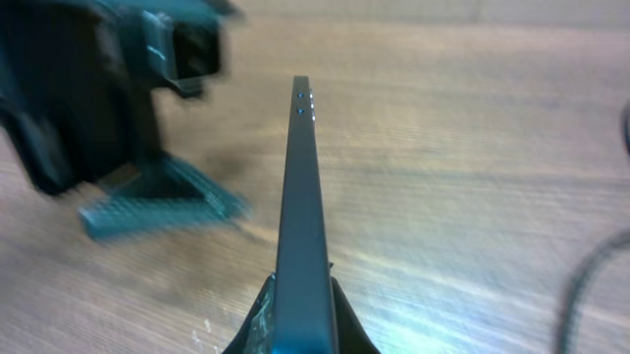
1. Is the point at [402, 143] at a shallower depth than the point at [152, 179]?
no
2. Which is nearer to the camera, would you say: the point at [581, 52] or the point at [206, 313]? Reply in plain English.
Closer: the point at [206, 313]
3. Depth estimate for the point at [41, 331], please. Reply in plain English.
About 23.8 centimetres from the camera.
